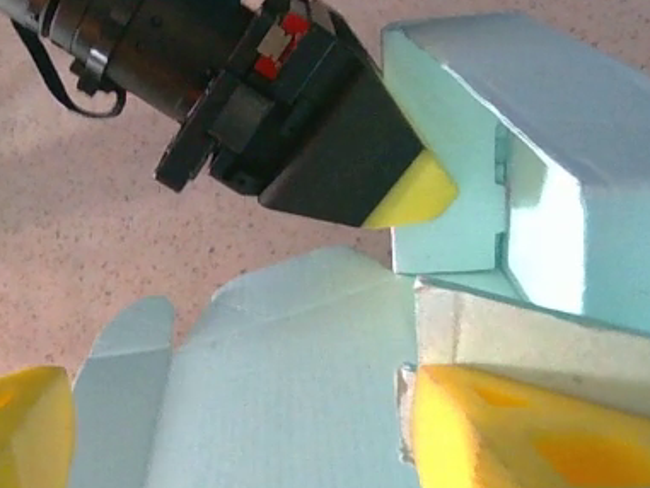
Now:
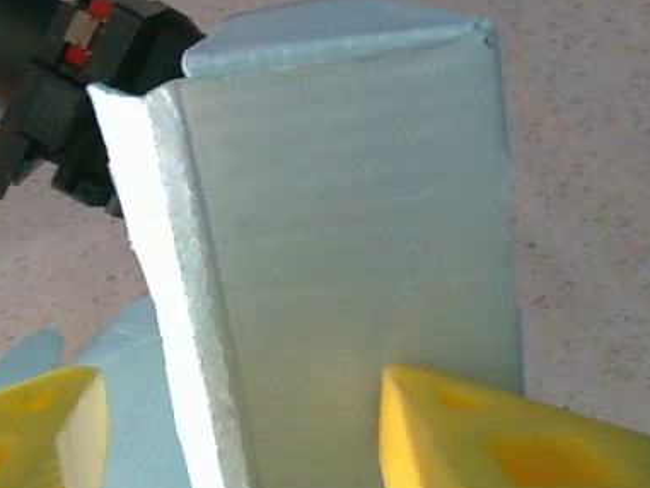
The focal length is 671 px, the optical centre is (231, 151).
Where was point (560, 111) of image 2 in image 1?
out of view
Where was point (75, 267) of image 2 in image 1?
[178, 234]
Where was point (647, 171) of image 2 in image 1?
out of view
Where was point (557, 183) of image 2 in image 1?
out of view
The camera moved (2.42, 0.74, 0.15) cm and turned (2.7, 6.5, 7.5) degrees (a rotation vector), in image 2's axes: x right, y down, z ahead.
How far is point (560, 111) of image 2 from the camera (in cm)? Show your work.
Match in image 1: out of view, so can't triangulate
Estimated depth: about 36.0 cm
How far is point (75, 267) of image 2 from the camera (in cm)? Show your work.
Match in image 1: (178, 234)
Lens distortion: small
With the camera's turn undone = (178, 234) rotated by (-2.7, -6.5, -7.5) degrees = (114, 279)
Parallax in x = 114 - 75 = 39 px
Pixels from centre = 114 - 231 = -117 px
Depth = (focal length * move right - pixels from centre * move ahead) / parallax = (671 * 2.42 - (-117) * 0.15) / 39 = (1623.82 - (-17.55)) / 39 = 1641.37 / 39 = 42.1 cm
